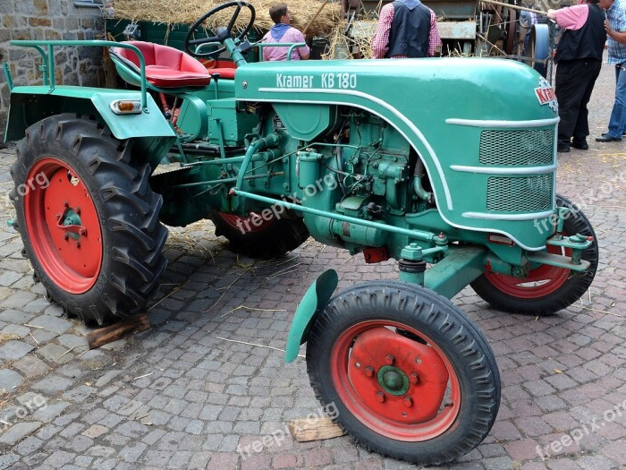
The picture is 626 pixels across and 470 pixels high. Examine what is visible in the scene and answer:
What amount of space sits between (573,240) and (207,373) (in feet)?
6.30

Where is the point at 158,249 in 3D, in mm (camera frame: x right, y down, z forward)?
(-820, 76, 3260)

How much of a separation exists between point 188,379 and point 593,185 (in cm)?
514

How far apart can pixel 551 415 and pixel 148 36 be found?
26.7 feet

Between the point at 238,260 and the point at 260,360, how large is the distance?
1.48 meters

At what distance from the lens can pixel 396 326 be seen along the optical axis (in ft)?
7.95

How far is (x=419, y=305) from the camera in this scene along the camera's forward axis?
2339mm

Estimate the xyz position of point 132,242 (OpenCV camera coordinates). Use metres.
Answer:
(-0.94, 0.04, 3.18)

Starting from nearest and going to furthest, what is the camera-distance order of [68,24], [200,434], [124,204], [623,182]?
[200,434], [124,204], [623,182], [68,24]

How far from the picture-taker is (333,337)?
2.54 metres

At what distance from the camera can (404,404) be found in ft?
8.20

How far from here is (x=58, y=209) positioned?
3.62m

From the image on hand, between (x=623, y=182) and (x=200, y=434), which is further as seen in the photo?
(x=623, y=182)

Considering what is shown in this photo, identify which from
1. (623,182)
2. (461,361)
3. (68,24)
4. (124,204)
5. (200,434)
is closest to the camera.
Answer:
(461,361)

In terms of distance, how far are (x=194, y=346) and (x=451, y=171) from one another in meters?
1.71

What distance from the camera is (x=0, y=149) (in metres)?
7.22

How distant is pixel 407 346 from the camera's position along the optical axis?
244 cm

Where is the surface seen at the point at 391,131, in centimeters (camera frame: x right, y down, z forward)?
(38, -51, 303)

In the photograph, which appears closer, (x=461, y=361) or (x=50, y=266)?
(x=461, y=361)

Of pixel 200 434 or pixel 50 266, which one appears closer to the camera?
pixel 200 434

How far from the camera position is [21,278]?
4.10 m

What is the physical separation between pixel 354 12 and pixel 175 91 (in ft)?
19.5

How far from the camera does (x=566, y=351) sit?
11.1 ft
